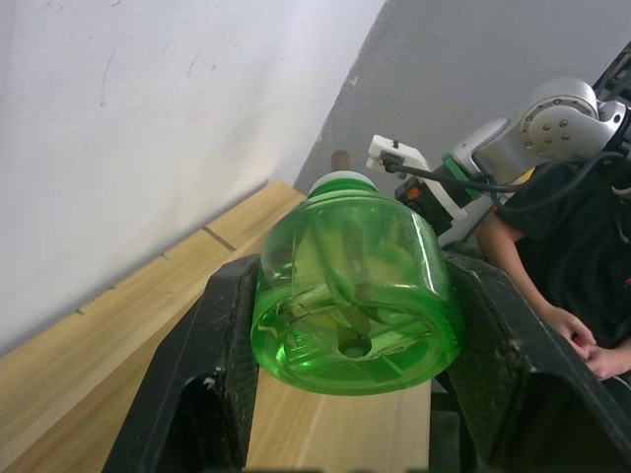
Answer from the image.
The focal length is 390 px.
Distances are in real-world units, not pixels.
point-to-point distance the spot at column 375, row 42–the spot at column 296, row 371 - 0.71 m
point-to-point distance the spot at column 353, row 252–the spot at column 593, row 136 - 0.33 m
point-to-point distance the spot at column 415, row 373–the spot at column 326, row 357 - 0.02 m
the spot at column 326, row 357 z distance from camera - 0.09 m
camera range to the spot at column 435, row 203 - 0.36 m
deeper object, the spot at column 353, row 252 vs the spot at column 375, row 42 - the spot at column 375, row 42
